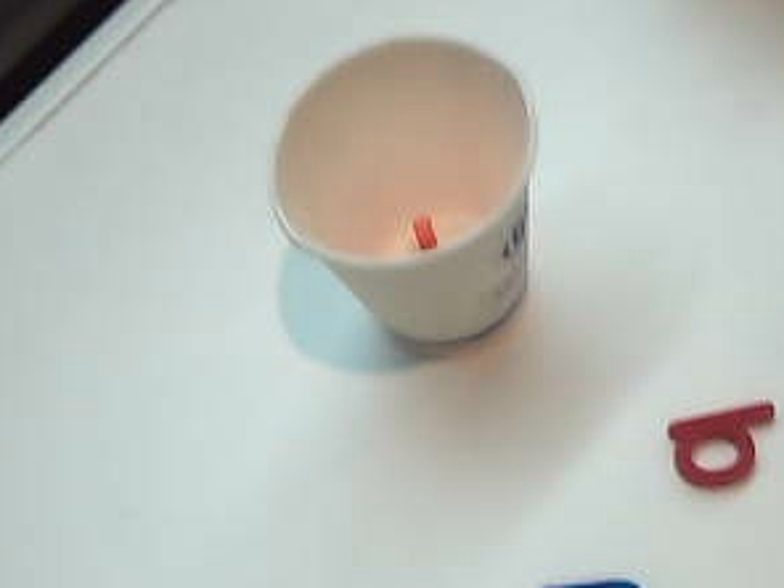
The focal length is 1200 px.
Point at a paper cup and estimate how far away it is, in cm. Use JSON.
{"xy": [401, 189], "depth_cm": 38.0}
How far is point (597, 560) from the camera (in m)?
0.360
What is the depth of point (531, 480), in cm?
37.3
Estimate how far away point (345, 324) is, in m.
0.404
